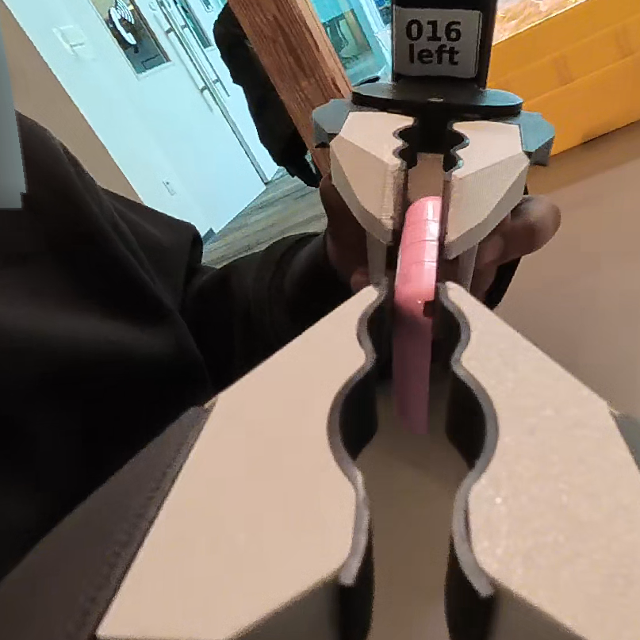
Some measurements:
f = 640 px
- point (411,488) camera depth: 261mm
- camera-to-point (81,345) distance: 302mm
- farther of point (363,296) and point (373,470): point (373,470)
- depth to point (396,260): 206mm
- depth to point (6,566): 237mm
